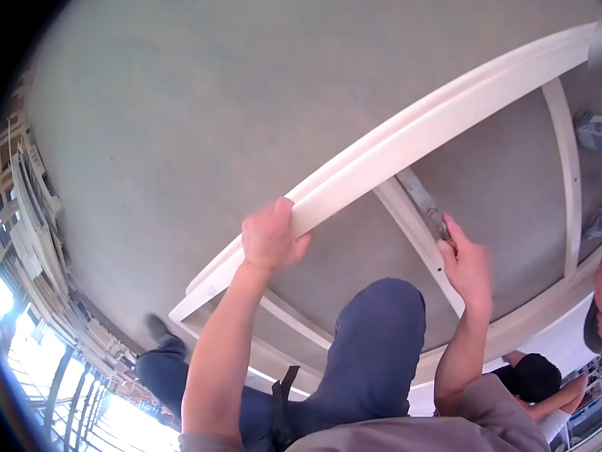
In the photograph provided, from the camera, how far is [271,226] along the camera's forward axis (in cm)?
34.6

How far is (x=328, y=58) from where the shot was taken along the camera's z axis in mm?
333

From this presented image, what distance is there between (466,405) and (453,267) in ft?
0.773

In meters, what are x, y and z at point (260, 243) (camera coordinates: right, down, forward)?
(-0.063, 0.026, 0.353)

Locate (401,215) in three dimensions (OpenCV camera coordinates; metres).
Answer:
(0.195, -0.022, 0.424)

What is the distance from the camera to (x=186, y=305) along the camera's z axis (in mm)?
605

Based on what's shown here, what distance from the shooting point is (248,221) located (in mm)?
366

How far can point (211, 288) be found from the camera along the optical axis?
51.0 centimetres

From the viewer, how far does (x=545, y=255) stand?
1.331 feet

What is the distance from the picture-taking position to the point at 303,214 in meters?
0.349

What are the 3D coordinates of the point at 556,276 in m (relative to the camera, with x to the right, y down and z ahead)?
(0.958, 0.191, 0.453)

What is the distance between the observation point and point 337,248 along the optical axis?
0.544m

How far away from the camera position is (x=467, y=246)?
0.970 feet

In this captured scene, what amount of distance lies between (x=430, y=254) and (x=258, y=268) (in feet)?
1.186
